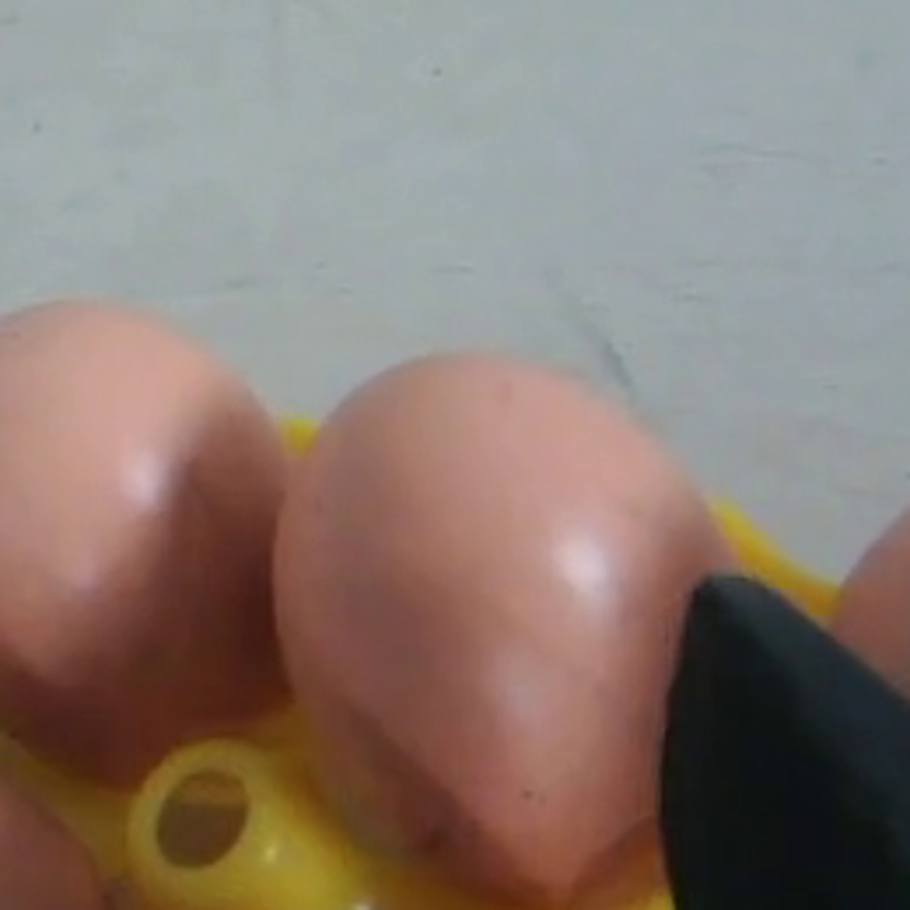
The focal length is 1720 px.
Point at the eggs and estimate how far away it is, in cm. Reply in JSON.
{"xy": [488, 624], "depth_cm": 14.4}
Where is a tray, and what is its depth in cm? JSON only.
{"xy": [208, 813], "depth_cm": 16.4}
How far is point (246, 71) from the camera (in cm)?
31.3
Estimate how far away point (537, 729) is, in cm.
14.3
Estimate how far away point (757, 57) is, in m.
0.268
